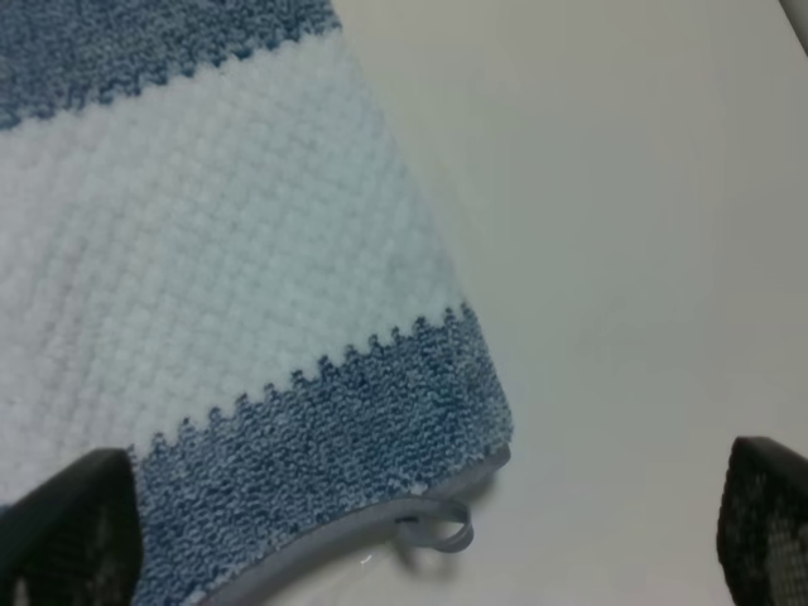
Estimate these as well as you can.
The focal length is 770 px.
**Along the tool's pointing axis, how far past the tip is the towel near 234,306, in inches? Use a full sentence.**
Looking down the gripper's axis, the fingertips are behind the towel near 234,306 by 4 in.

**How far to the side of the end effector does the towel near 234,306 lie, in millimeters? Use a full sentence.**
To be in line with the towel near 234,306, the fingertips should slide 49 mm left.

